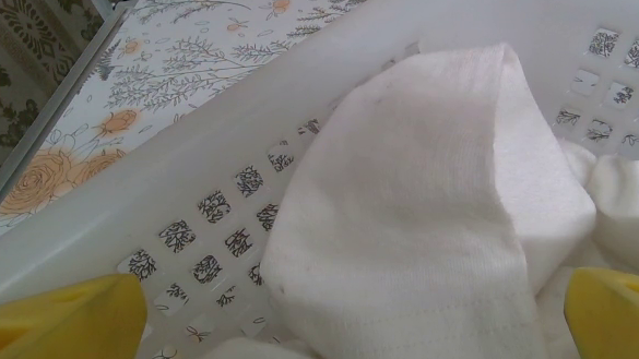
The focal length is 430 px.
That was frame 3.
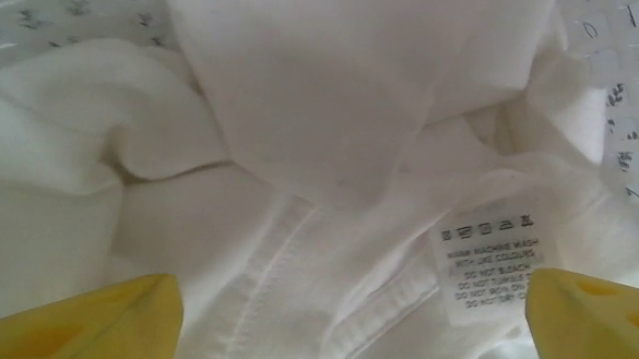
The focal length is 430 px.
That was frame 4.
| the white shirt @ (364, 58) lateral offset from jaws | right: 0.002 m |
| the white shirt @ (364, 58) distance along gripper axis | 0.021 m |
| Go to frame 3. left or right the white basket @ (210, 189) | left |
